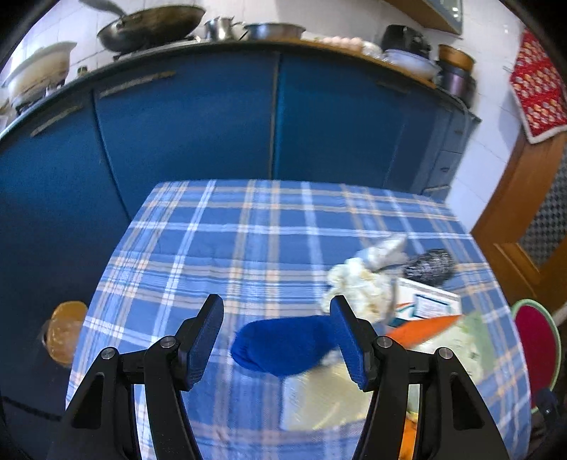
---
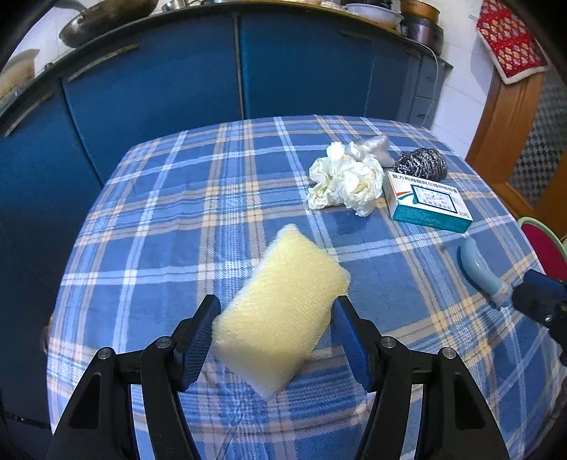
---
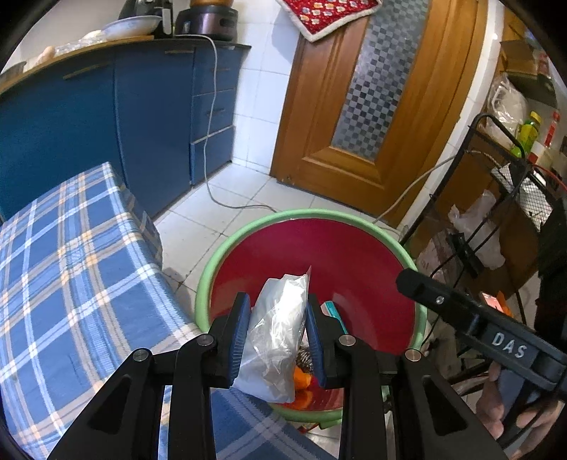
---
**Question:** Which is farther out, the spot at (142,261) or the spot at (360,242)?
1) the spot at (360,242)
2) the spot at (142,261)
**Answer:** 1

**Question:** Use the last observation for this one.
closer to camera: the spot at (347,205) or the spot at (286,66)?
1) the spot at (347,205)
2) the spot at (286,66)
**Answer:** 2

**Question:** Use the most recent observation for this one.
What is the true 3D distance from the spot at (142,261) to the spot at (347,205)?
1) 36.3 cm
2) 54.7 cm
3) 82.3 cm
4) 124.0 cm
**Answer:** 4

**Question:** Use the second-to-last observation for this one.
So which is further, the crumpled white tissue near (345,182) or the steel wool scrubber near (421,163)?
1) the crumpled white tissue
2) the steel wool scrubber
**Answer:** 2

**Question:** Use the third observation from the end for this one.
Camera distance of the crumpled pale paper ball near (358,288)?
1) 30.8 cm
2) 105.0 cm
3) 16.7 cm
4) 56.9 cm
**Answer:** 3

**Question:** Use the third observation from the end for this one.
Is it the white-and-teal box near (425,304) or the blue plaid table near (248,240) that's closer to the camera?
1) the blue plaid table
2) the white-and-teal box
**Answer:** 2

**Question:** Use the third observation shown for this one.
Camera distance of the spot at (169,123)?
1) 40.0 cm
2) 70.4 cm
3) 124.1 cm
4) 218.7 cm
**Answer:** 2

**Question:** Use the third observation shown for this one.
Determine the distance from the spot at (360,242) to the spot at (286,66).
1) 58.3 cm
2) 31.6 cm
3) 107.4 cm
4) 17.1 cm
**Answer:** 3

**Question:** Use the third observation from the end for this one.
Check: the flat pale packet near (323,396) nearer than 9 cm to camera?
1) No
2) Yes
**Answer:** 1

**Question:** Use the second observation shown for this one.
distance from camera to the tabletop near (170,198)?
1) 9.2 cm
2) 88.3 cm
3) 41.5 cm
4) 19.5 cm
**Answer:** 4

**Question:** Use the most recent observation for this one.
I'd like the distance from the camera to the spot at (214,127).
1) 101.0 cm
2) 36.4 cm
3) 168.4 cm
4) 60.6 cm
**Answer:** 1

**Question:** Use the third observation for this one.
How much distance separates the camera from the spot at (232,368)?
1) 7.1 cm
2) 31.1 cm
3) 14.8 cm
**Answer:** 1

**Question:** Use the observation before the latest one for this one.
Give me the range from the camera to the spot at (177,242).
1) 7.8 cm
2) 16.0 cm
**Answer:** 2

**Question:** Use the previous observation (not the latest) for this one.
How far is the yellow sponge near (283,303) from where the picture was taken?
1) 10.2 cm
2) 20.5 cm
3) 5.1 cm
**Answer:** 1

